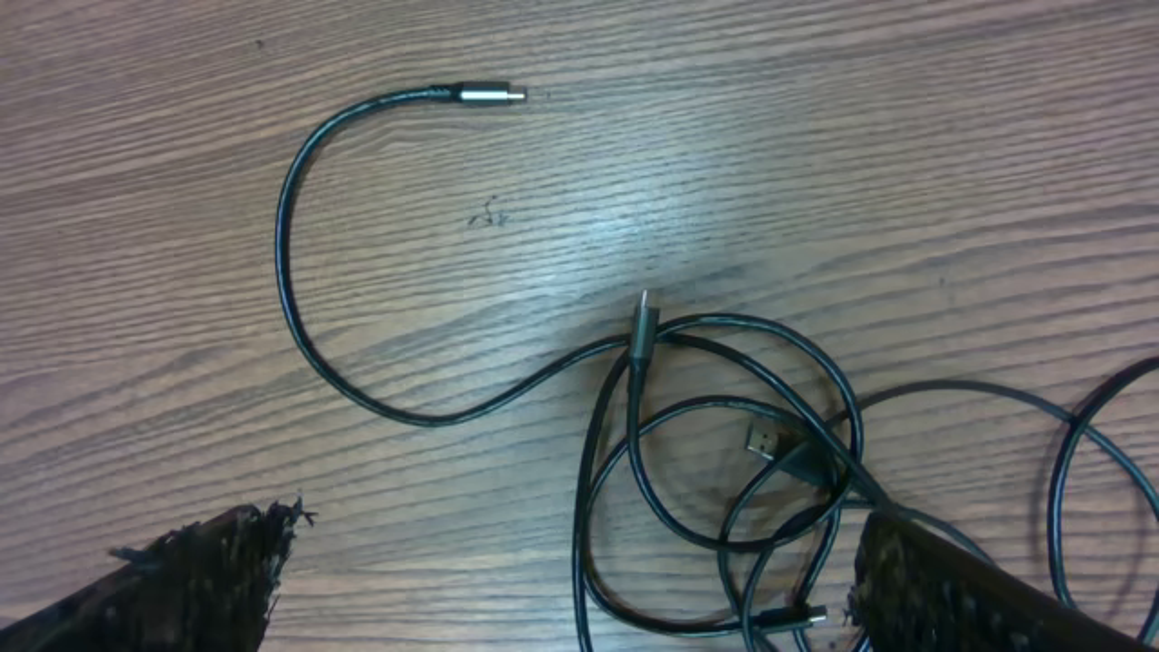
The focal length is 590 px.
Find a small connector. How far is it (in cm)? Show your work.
Pixel: (480, 93)
Edge pixels: (457, 94), (526, 94)
Size in the image = 526 - 457 = 69 px
Real size ≈ 3.1 cm
Depth = focal length · real size / size in the image = 590 · 3.1 / 69 = 26.5 cm
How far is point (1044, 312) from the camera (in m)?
0.25
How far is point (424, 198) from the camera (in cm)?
27.6
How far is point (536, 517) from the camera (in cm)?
28.0
